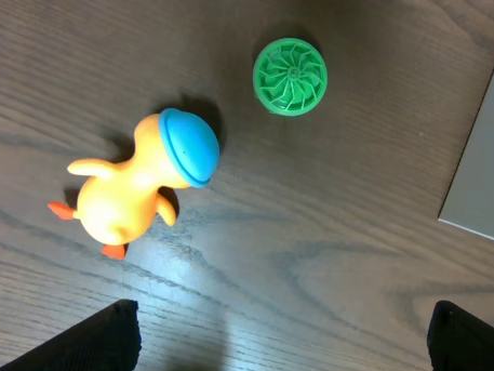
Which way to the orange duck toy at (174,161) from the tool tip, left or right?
left
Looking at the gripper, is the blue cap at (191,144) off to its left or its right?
left
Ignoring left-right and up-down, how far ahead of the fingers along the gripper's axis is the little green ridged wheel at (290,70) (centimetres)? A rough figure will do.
about 18 centimetres
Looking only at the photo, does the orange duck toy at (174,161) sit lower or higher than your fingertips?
higher
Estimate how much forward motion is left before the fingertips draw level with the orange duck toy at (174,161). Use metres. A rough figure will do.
about 0.13 metres
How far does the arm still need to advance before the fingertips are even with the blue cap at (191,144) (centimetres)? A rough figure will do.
about 14 centimetres
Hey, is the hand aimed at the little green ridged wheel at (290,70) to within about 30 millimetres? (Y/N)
N
